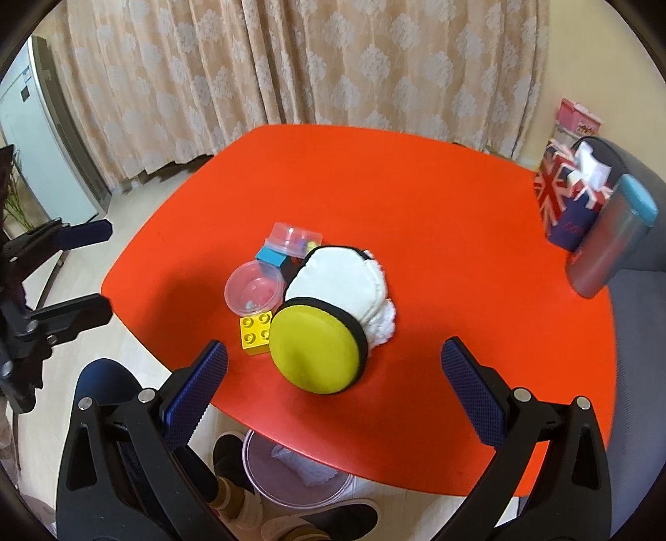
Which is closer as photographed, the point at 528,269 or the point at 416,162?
the point at 528,269

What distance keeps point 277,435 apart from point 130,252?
14.33 inches

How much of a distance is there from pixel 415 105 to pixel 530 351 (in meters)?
1.135

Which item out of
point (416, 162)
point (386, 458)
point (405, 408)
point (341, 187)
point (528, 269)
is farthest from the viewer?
point (416, 162)

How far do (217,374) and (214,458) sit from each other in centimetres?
62.9

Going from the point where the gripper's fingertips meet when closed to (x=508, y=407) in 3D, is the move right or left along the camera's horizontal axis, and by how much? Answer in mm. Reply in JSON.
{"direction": "right", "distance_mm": 56}

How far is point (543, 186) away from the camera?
0.291m

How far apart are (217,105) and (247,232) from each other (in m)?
1.048

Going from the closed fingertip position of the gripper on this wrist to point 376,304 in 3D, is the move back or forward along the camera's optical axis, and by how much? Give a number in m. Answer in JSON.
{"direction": "forward", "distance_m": 0.059}

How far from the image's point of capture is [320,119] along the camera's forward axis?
103.9cm

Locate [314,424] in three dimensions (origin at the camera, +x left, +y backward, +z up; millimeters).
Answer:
(15, -179, -124)

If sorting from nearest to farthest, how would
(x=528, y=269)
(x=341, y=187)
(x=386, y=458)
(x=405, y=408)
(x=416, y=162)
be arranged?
(x=386, y=458) < (x=405, y=408) < (x=528, y=269) < (x=341, y=187) < (x=416, y=162)

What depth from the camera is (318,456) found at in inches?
6.38

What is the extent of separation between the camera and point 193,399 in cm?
7.4

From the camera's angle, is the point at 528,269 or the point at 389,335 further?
the point at 528,269

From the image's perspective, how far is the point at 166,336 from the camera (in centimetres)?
23.4

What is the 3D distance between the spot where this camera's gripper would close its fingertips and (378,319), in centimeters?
7.3

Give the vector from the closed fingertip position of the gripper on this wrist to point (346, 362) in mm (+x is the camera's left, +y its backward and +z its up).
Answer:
(-8, -34, -25)

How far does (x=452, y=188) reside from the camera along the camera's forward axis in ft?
1.100

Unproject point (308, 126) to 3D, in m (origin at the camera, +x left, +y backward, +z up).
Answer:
(0.054, -0.500, 0.315)

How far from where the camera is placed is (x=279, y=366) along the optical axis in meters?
0.186

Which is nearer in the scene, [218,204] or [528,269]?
[528,269]

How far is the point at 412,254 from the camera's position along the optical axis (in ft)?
0.889

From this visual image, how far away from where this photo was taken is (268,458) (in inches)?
16.79

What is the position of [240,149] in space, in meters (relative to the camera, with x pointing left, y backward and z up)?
(0.195, -0.473, 0.254)

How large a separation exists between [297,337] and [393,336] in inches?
3.60

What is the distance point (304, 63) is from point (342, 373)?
1.173m
